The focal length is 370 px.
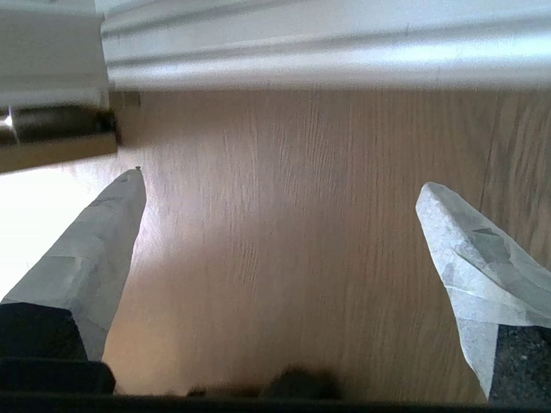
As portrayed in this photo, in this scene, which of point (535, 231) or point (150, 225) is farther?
point (150, 225)

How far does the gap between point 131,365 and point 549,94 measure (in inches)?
44.42

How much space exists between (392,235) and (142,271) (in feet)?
2.03

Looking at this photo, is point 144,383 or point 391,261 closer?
point 391,261

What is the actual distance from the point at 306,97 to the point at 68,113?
0.50 meters

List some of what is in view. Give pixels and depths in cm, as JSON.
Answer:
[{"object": "silver track", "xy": [338, 52], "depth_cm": 32.5}]

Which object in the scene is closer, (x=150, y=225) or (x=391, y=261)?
(x=391, y=261)

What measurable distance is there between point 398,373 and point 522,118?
1.023ft

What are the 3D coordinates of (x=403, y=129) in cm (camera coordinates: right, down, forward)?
(12.5, -7.6, 37.6)

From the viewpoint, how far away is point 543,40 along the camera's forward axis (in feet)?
0.80

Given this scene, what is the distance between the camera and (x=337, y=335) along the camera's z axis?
502 millimetres

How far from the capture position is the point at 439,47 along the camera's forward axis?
0.28 metres

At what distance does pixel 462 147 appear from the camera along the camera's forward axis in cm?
34.7

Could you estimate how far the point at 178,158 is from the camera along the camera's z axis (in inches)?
24.63

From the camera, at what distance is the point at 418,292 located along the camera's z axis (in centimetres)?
41.2

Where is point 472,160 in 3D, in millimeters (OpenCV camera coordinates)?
(175, -41, 345)

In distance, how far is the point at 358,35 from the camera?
0.31 meters

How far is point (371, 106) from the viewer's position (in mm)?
390
